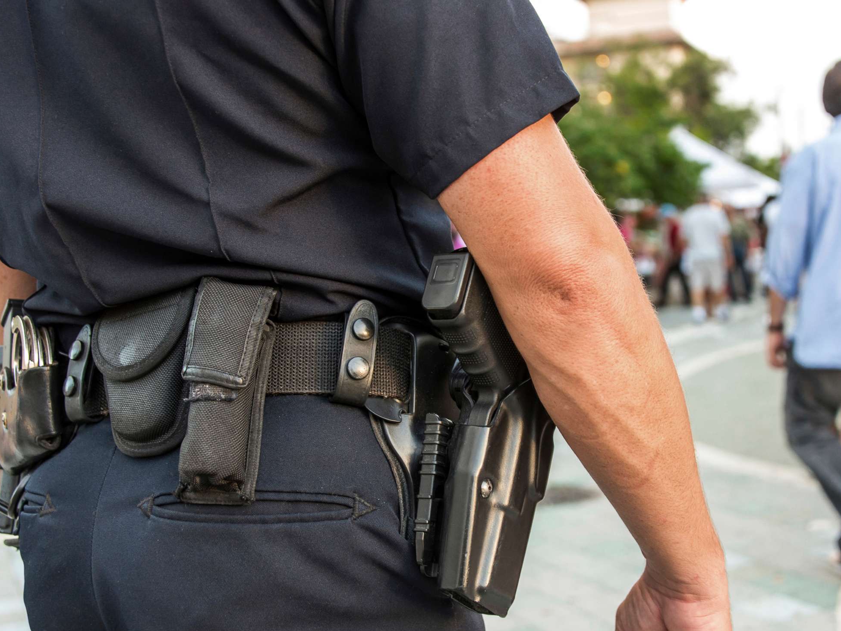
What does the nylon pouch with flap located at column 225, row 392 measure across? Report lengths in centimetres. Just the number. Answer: 5.3
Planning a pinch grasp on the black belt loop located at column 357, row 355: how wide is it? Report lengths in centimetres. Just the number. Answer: 2.4
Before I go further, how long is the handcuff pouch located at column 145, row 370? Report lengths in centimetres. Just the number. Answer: 11.2
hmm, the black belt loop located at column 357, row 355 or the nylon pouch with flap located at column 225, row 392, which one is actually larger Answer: nylon pouch with flap
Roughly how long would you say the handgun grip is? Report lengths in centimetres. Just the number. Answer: 10.7
